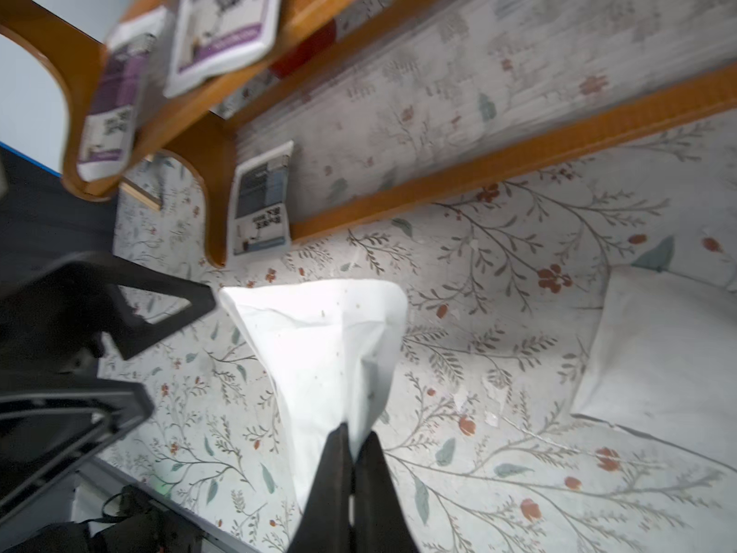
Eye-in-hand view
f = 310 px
camera range to the spot at column 534, row 86	0.239m
depth at the spot at column 158, row 443	0.434m
camera depth of the spot at column 219, row 276	0.411m
the spot at column 347, row 172 camera depth	0.321m
estimated depth of the spot at column 62, row 52	0.258m
true distance the spot at column 534, row 86 to the spot at column 347, row 172	0.174m
